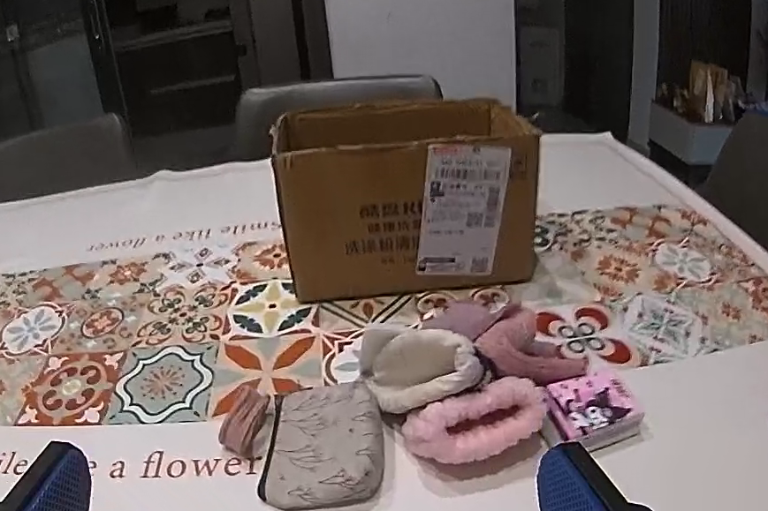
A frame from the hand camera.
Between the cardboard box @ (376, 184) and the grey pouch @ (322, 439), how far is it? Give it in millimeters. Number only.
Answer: 215
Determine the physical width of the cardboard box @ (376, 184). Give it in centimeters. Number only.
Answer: 22.9
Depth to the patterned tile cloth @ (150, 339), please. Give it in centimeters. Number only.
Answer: 50.4
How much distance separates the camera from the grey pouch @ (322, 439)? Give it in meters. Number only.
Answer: 0.360
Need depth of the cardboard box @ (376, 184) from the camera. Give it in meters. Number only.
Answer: 0.448
